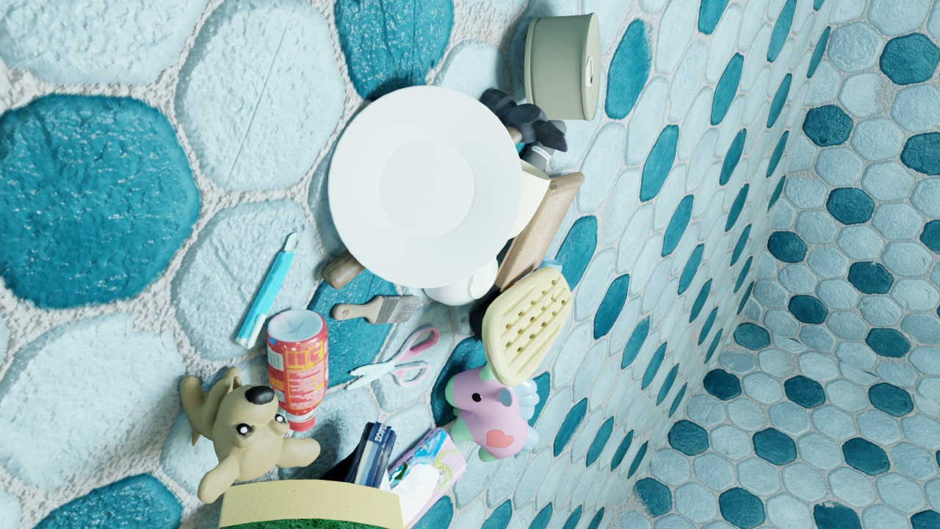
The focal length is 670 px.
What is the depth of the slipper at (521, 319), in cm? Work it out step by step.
Opposite edges: (557, 269), (491, 375)
Physical span parallel to the image plane ≈ 17.7 cm
Span in the image = √((557 − 491)² + (375 − 269)²) = 125 px
Distance = focal length × physical span / span in the image = 670 × 17.7 / 125 = 94.9 cm
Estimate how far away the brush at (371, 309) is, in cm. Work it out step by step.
Opposite edges: (330, 311), (416, 307)
Physical span parallel to the image plane ≈ 10.4 cm
Span in the image = √((416 − 330)² + (311 − 307)²) = 86 px
Distance = focal length × physical span / span in the image = 670 × 10.4 / 86 = 81.0 cm
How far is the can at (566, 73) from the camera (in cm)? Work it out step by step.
Opposite edges: (562, 16), (562, 120)
Physical span parallel to the image plane ≈ 12.9 cm
Span in the image = 120 − 16 = 104 px
Distance = focal length × physical span / span in the image = 670 × 12.9 / 104 = 83.1 cm
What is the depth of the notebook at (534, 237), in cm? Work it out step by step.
Opposite edges: (576, 172), (503, 289)
Physical span parallel to the image plane ≈ 20.3 cm
Span in the image = √((576 − 503)² + (289 − 172)²) = 138 px
Distance = focal length × physical span / span in the image = 670 × 20.3 / 138 = 98.6 cm
